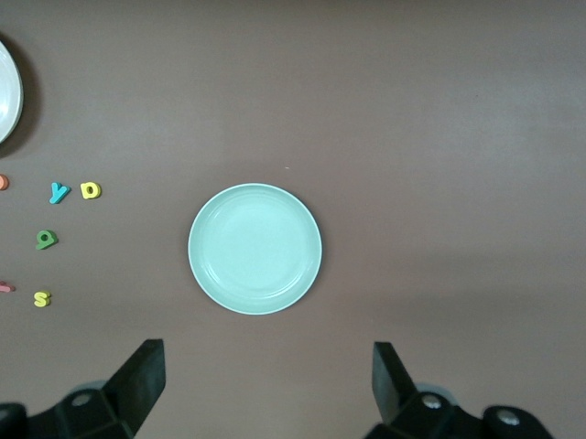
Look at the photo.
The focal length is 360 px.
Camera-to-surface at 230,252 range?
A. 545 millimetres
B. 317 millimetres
A
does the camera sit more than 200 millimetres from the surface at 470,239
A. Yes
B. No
A
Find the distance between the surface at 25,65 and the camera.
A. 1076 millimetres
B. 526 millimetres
B
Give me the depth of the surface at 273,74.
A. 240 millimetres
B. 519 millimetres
B
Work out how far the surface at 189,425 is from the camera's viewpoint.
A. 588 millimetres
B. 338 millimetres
A
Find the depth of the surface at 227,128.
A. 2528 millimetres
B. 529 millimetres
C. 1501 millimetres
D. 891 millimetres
B
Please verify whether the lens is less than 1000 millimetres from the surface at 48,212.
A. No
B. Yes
B
